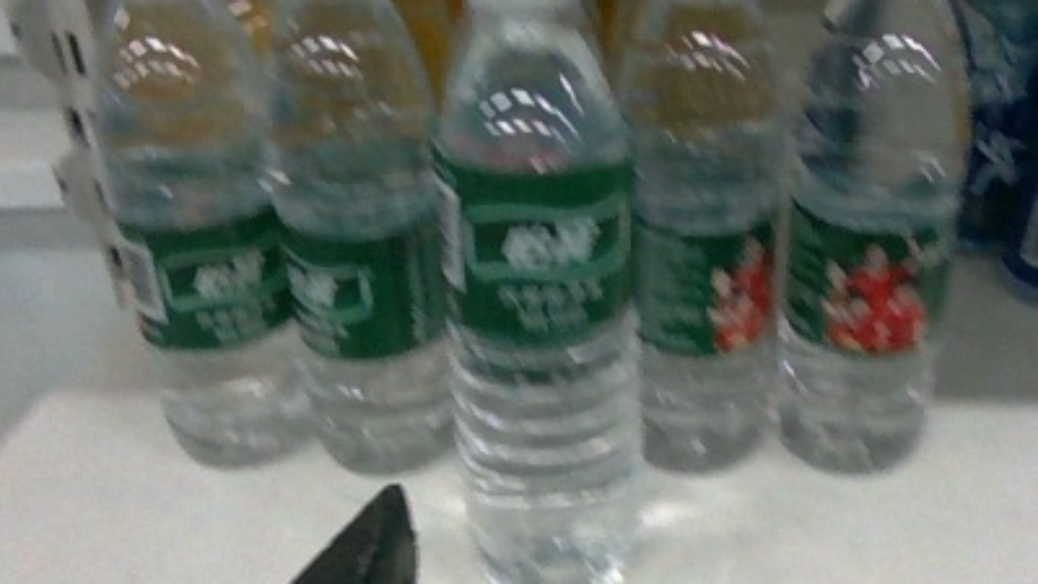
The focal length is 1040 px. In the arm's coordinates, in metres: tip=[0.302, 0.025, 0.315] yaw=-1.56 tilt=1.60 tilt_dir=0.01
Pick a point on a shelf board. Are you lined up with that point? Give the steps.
Shelf board: at (97, 567)
Going straight down, the gripper lands: below the image
Offset right in the image ≈ -0.219 m
Offset up in the image ≈ 0.211 m
Image right, in the arm's axes = (cos(yaw), sin(yaw)) = (cos(-1.56), sin(-1.56)) = (0.011, -1.000)
Image up, in the arm's axes = (-sin(yaw), cos(yaw)) = (1.000, 0.011)
Move = offset right × image right + offset up × image up = -0.219 × (0.011, -1.000) + 0.211 × (1.000, 0.011) = (0.209, 0.221) m
Target = tip + move = (0.302, 0.025) + (0.209, 0.221) = (0.511, 0.246) m
Length of the move = √(0.209² + 0.221²) = 0.304 m
Lined up (within 0.02 m)? 0.304 ≥ 0.02, so no
